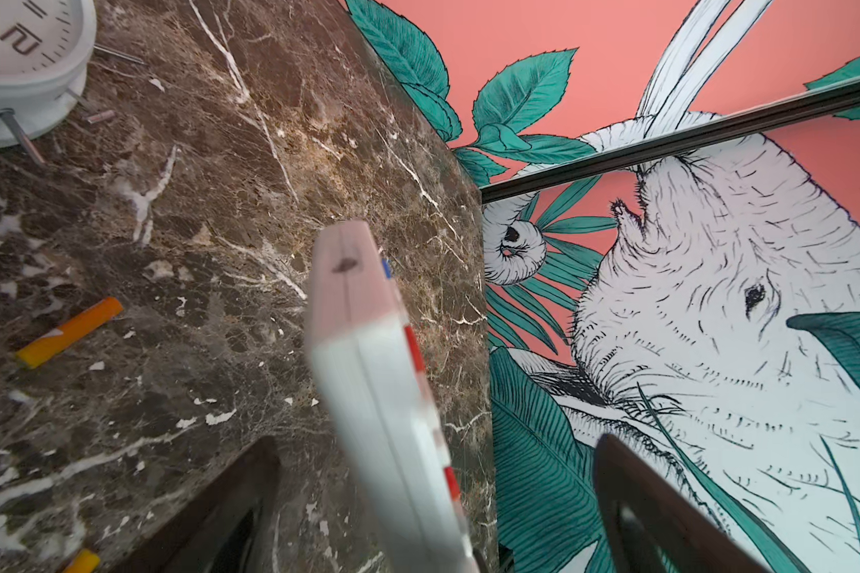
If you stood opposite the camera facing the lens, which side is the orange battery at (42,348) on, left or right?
right
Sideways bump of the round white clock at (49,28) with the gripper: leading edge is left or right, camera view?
left
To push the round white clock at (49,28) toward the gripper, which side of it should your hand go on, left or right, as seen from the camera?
left
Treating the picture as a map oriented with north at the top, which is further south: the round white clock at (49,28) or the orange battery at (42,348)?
the orange battery
